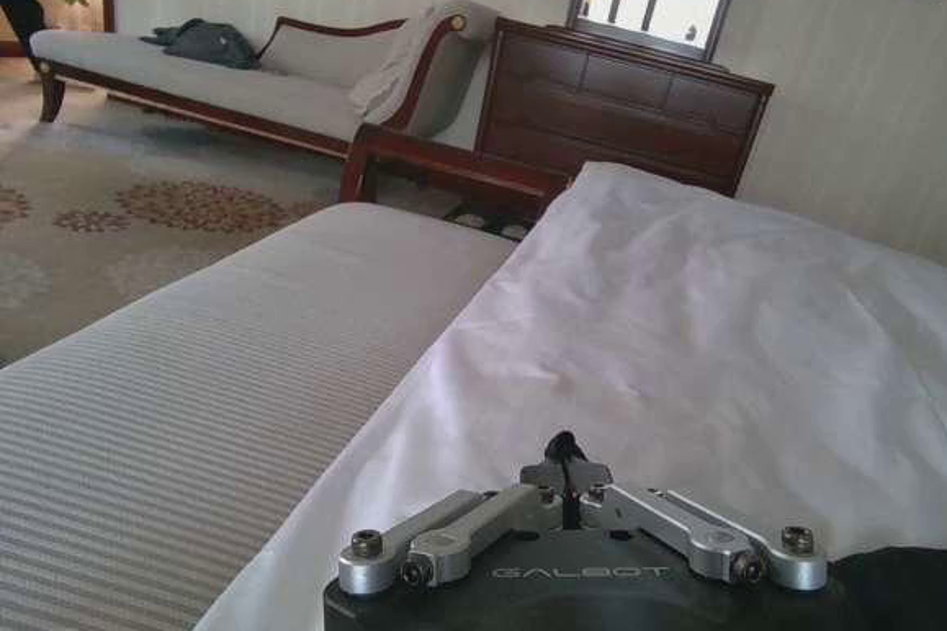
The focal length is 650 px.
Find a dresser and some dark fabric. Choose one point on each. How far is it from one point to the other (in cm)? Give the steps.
Dresser: pixel (573, 98), depth ≈ 271.9 cm
Dark fabric: pixel (205, 41), depth ≈ 298.1 cm
Difference in the image plane ≈ 173.0 cm
Depth difference = 298.1 − 271.9 = 26.2 cm
Total distance = √(difference in the image plane² + depth difference²) = √(173.0² + 26.2²) = 175.0 cm
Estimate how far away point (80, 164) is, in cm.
247.9
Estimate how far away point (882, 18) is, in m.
2.83
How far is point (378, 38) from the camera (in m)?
3.07
